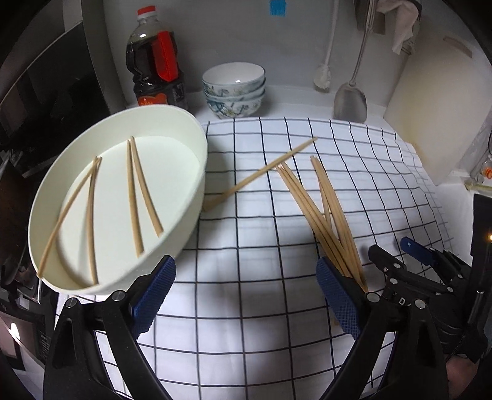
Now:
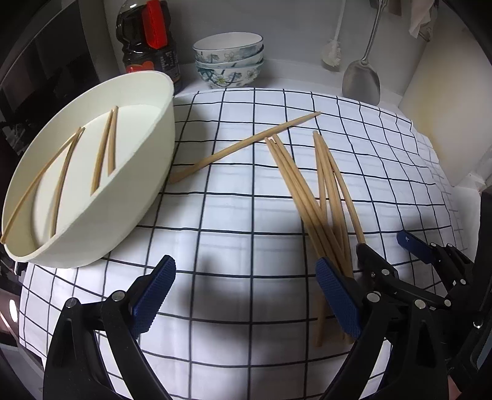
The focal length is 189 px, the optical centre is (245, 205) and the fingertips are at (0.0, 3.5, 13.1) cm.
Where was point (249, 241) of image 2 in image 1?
[277, 252]
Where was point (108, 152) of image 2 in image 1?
[138, 181]
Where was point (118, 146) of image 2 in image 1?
[146, 174]
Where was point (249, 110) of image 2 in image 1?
[258, 140]
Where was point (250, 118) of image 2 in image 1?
[260, 148]
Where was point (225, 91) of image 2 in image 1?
[234, 121]
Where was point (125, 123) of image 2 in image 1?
[147, 153]
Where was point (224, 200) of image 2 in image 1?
[253, 222]
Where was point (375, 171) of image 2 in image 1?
[366, 184]
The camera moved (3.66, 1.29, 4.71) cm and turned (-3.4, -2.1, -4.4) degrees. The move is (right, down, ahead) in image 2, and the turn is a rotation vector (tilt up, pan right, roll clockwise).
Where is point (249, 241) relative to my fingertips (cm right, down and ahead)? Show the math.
Match in image 1: (277, 252)
Lens distortion: small
With the camera's turn undone = (277, 252) rotated by (3.4, 2.1, 4.4) degrees = (280, 243)
Shift in x = 280 - 249 = 31 px
Pixels from centre = 280 - 245 = 35 px
Depth = (focal length * move right - pixels from centre * move ahead) / shift = (189 * 3.66 - 35 * 4.71) / 31 = (691.74 - 164.85) / 31 = 526.89 / 31 = 17.0 cm
Right of the camera = (x - centre x) * depth / focal length = (249 - 245) * 17.0 / 189 = 0.4 cm
Down from the camera = (y - centre y) * depth / focal length = (241 - 205) * 17.0 / 189 = 3.2 cm
From the fingertips = (right, down, depth) - fingertips = (0.4, 3.2, 17.0) - (0.0, 3.5, 13.1) = (0.4, -0.3, 3.9) cm
Between the fingers? no
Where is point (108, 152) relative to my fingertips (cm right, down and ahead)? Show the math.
Match in image 1: (138, 181)
Lens distortion: too large to triangulate
Depth by eye ≈ 18.2 cm
Right of the camera ≈ -17.0 cm
Down from the camera ≈ -6.7 cm
From the fingertips = (right, down, depth) - fingertips = (-17.0, -6.7, 18.2) - (0.0, 3.5, 13.1) = (-17.0, -10.2, 5.1) cm
Between the fingers? no
